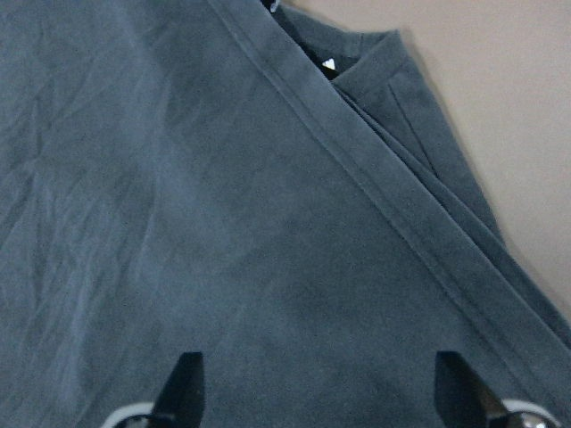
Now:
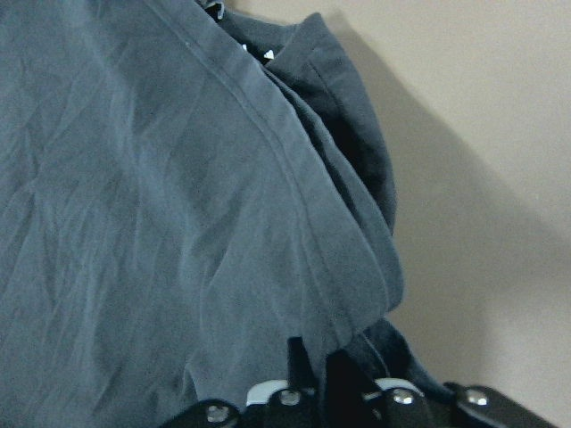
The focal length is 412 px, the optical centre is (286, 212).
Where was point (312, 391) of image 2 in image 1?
on the gripper
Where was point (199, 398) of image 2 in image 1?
out of view
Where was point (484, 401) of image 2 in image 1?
on the gripper
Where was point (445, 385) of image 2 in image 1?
on the gripper
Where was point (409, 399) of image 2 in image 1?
on the gripper
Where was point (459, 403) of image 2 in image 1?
on the gripper
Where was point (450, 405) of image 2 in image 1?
on the gripper
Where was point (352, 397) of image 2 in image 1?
on the gripper
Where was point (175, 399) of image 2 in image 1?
out of view
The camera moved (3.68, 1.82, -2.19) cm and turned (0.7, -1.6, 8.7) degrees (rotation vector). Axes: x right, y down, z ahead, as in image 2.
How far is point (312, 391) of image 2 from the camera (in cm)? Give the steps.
Same point in image 1: it moves with the camera, so can't triangulate
Depth ≈ 10.8 cm
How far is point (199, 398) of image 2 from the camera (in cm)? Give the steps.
Same point in image 1: out of view, so can't triangulate
Depth ≈ 20.5 cm
